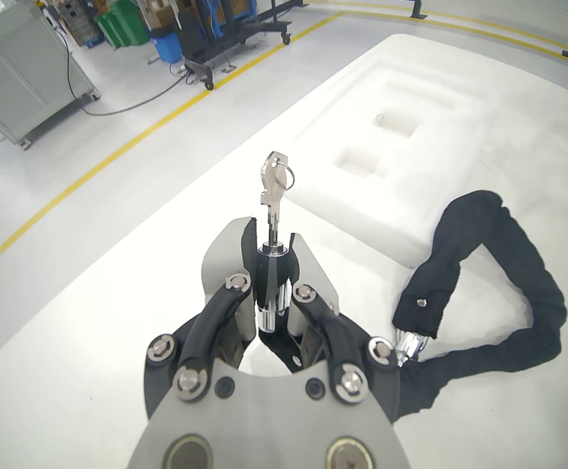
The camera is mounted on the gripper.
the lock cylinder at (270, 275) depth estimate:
12 centimetres
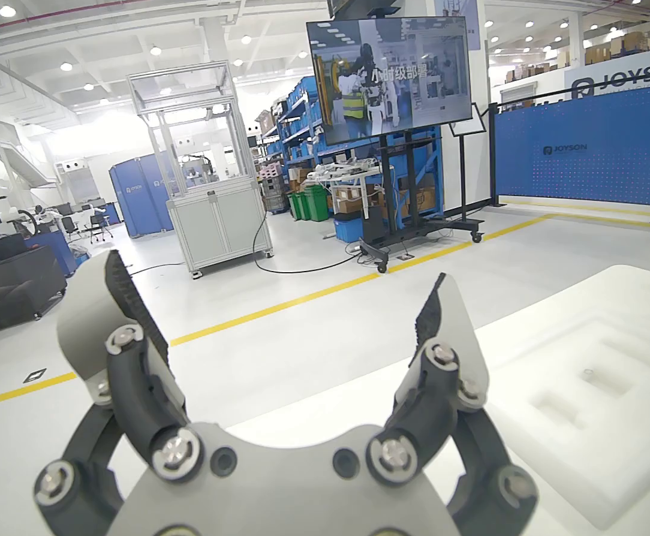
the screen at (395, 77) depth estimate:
219 centimetres
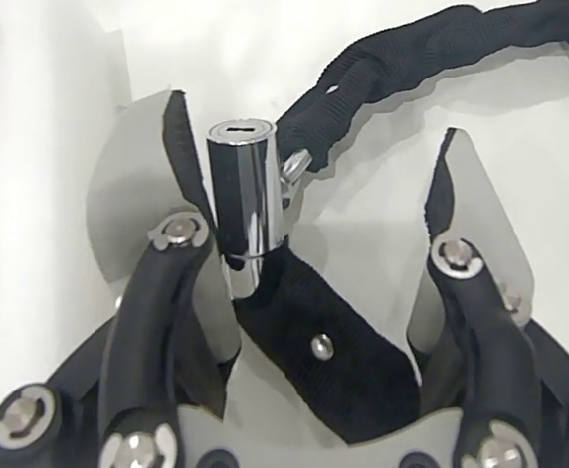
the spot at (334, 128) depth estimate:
15 centimetres
